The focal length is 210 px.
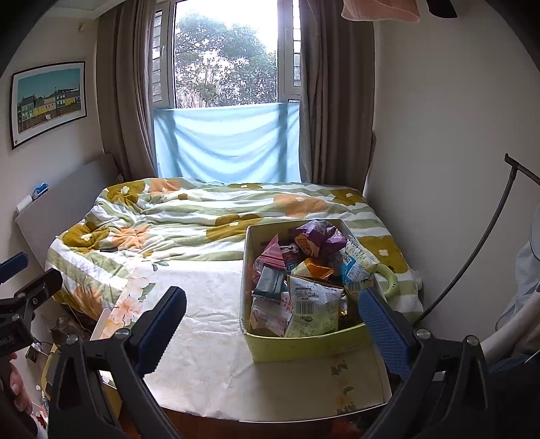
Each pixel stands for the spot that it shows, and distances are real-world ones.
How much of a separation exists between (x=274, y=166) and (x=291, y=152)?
0.614ft

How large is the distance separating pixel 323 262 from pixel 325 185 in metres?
1.168

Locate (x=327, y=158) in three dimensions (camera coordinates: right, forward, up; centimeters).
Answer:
(43.1, 149.0, 55.5)

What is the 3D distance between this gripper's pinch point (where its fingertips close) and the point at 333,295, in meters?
0.246

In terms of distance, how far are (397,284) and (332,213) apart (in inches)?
22.36

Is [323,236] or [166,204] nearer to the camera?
[323,236]

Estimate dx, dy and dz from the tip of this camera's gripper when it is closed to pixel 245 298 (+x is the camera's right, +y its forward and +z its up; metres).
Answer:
(-0.047, 0.233, -0.087)

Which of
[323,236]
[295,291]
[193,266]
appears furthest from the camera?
[193,266]

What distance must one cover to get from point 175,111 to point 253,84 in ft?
2.227

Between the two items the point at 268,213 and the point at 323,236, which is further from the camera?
the point at 268,213

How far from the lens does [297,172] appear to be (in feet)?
5.662

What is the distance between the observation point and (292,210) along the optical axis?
45.42 inches

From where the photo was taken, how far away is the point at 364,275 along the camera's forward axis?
330 mm

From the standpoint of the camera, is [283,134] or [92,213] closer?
[92,213]

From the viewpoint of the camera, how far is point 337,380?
0.311 metres

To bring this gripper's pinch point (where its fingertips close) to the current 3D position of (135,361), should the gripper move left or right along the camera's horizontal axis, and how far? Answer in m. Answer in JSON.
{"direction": "left", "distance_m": 0.056}

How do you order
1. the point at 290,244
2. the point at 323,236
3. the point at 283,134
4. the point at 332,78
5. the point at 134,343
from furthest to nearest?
the point at 283,134 > the point at 332,78 > the point at 290,244 > the point at 323,236 > the point at 134,343

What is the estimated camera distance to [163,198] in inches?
49.09

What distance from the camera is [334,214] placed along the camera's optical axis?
114.0cm

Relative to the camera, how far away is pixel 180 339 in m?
0.388

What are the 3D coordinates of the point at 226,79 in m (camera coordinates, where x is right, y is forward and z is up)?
(-0.349, 1.292, 1.197)

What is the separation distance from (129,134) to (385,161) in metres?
1.919

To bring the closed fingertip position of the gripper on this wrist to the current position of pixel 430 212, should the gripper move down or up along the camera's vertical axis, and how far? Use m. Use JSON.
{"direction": "up", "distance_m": 0.123}

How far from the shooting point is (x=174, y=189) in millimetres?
1370

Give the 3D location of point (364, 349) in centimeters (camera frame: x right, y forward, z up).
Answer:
(20.1, 36.0, -25.6)

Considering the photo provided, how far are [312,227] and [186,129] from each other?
155.0 centimetres

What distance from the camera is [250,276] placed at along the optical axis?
1.417ft
